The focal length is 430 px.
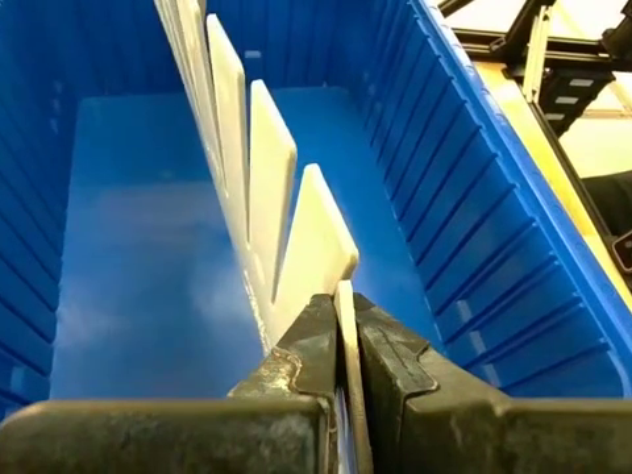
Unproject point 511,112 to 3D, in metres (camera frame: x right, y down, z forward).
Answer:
(0.327, -0.208, 0.722)

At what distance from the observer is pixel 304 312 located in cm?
9.2

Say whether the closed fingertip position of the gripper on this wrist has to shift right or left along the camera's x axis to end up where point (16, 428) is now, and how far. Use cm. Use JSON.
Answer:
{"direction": "left", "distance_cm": 3.2}

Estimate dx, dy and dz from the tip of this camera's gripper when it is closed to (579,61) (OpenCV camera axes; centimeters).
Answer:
(48.5, -34.7, 69.4)

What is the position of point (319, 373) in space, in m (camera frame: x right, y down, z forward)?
(0.000, 0.021, 0.065)

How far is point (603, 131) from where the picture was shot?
202.7 centimetres

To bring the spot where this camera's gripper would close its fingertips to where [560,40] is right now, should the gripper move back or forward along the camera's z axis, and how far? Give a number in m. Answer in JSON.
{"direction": "forward", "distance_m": 0.707}

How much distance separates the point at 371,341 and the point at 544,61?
0.91 m

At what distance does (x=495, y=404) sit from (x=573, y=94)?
1007 millimetres

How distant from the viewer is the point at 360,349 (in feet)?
0.27

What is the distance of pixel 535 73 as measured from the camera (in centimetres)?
73.6

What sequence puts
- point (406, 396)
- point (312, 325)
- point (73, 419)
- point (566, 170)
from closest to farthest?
point (73, 419) < point (406, 396) < point (312, 325) < point (566, 170)

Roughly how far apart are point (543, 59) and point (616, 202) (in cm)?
26.6

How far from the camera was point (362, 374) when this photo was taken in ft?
0.27

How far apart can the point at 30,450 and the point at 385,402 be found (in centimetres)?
5.0

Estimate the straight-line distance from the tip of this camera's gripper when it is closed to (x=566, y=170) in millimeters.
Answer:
680

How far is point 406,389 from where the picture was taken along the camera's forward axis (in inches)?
2.42

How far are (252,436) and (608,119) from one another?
255.9cm

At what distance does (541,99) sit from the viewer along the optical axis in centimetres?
86.1

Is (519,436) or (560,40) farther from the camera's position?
(560,40)

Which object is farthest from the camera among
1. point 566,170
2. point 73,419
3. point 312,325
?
point 566,170

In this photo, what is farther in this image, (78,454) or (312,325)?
(312,325)

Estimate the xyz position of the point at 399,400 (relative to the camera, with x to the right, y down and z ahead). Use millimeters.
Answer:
(12, 24, 62)

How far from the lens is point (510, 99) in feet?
2.43

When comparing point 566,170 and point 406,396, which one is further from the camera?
point 566,170

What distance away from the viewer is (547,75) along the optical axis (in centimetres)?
83.1

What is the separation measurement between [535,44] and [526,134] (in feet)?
0.54
